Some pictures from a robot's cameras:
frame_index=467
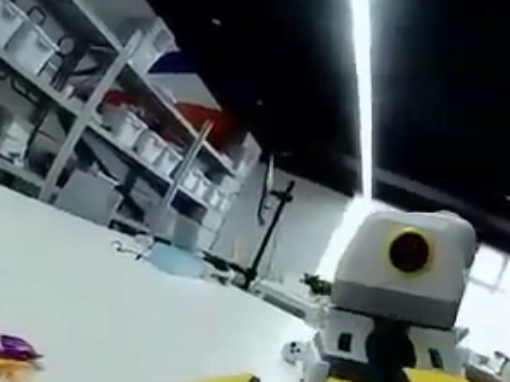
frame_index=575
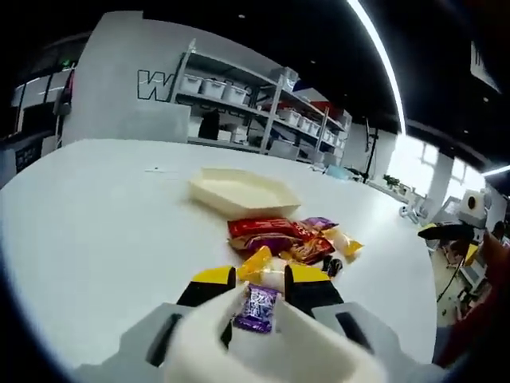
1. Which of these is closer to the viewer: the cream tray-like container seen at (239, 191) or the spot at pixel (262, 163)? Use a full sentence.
The cream tray-like container seen at (239, 191) and the spot at pixel (262, 163) differ in depth, and the closer of them is the cream tray-like container seen at (239, 191).
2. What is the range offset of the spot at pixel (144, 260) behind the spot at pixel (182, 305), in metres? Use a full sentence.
Relative to the spot at pixel (182, 305), the spot at pixel (144, 260) is further back by 0.06 m.
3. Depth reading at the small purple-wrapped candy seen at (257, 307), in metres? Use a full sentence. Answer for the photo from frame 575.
Along the camera's viewing axis, the small purple-wrapped candy seen at (257, 307) is 0.10 m out.
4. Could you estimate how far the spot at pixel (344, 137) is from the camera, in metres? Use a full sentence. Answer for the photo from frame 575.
The depth of the spot at pixel (344, 137) is 4.15 m.
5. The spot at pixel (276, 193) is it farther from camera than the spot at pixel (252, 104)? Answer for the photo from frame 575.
no
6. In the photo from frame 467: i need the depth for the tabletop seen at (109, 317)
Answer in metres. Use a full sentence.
The depth of the tabletop seen at (109, 317) is 0.55 m.
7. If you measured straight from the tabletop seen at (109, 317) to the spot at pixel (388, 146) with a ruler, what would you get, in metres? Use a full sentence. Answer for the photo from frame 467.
The vector from the tabletop seen at (109, 317) to the spot at pixel (388, 146) has a length of 4.15 m.
